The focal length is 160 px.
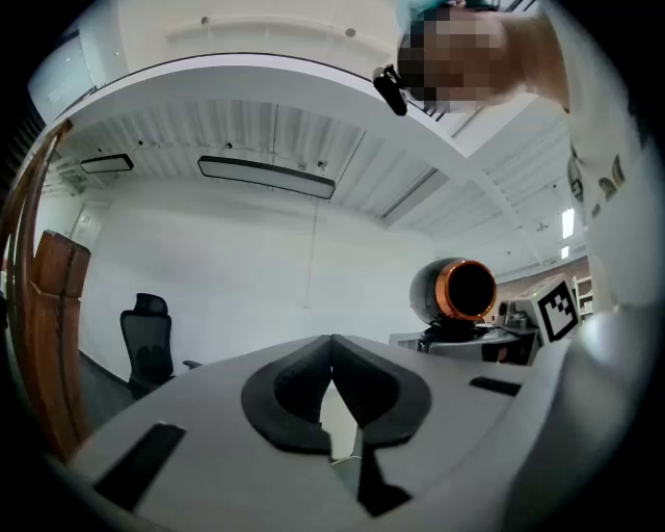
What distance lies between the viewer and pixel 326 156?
1212 mm

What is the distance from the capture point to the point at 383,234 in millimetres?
1975

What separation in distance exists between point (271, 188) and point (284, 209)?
32.0 cm

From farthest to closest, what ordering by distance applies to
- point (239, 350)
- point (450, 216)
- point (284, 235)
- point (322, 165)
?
point (450, 216)
point (284, 235)
point (322, 165)
point (239, 350)

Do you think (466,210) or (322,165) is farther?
(466,210)

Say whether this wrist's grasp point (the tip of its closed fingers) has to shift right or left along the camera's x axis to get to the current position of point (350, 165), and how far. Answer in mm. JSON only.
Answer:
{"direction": "right", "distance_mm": 152}

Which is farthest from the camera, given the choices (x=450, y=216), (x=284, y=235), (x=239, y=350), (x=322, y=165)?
(x=450, y=216)

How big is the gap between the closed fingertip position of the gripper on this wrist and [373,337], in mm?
1659

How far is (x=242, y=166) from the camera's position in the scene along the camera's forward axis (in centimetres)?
93.5

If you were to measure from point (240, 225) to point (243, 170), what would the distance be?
59.3 centimetres

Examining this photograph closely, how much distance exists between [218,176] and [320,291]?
4.431 feet

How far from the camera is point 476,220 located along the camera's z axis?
169.5 centimetres

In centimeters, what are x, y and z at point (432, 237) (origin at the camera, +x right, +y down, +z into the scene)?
(165.0, -44.3, 233.1)

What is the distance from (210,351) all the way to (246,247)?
0.992m

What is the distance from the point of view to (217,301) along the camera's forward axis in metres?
1.166

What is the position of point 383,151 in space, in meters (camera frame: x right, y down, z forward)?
(0.424, -0.946, 1.113)

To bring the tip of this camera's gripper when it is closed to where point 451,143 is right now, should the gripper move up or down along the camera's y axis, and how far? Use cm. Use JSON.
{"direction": "up", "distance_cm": 89.0}

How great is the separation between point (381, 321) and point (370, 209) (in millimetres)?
1350

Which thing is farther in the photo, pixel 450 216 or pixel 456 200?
pixel 450 216

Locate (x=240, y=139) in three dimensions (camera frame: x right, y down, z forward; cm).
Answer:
(-77.7, -104.7, 99.8)

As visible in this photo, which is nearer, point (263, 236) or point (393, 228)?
point (263, 236)

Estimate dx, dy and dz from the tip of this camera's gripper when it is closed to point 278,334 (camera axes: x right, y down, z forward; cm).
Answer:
(-48.4, 56.3, 116.3)

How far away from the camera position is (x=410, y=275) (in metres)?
1.944

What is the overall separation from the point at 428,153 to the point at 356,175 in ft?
2.291

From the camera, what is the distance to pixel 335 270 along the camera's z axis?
161.3 cm

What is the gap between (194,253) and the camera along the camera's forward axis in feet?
3.901

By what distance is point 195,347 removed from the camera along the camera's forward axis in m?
0.991
